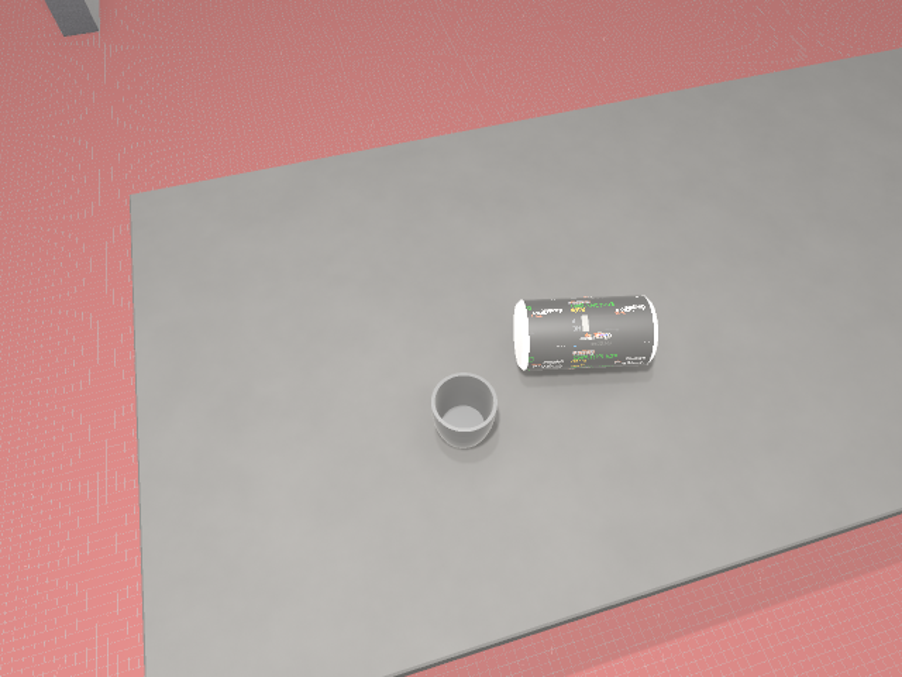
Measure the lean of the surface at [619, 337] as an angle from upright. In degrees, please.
47°

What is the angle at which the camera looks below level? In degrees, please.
57°

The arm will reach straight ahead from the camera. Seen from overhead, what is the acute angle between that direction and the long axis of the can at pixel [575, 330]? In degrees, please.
86°

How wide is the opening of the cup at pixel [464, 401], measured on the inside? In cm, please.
5.0 cm

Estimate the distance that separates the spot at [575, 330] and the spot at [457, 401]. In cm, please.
12.4 cm

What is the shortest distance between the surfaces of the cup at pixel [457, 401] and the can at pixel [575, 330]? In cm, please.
4.4 cm

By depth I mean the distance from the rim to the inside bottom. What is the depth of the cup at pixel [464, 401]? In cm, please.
4.6 cm

